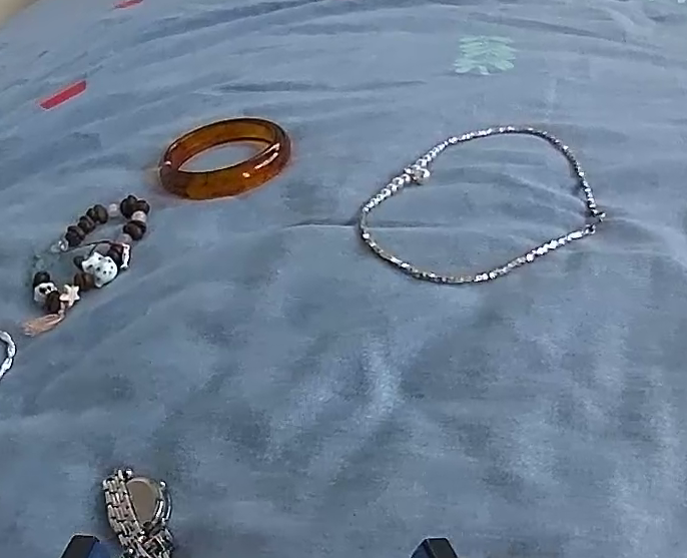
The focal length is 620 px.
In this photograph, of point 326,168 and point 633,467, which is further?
point 326,168

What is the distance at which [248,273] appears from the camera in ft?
0.874

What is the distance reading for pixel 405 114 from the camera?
372 millimetres

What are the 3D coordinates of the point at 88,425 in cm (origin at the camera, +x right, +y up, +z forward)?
(-9.8, -5.5, 21.8)

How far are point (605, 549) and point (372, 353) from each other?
108 mm

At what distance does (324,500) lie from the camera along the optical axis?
183 millimetres

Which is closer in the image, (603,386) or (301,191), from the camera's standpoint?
(603,386)

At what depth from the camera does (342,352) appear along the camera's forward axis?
227 millimetres

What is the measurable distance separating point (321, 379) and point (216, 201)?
13.8cm

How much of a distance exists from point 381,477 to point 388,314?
72 millimetres

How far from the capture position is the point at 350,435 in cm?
20.0

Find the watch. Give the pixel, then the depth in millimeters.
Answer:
(144, 538), 180 millimeters

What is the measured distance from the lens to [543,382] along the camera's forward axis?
8.07 inches

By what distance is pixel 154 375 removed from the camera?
0.232m

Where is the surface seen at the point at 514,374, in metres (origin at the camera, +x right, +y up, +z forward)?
(0.060, -0.032, 0.210)

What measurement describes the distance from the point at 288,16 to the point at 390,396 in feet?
1.562

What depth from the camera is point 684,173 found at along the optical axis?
311 millimetres

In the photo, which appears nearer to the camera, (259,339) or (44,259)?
(259,339)
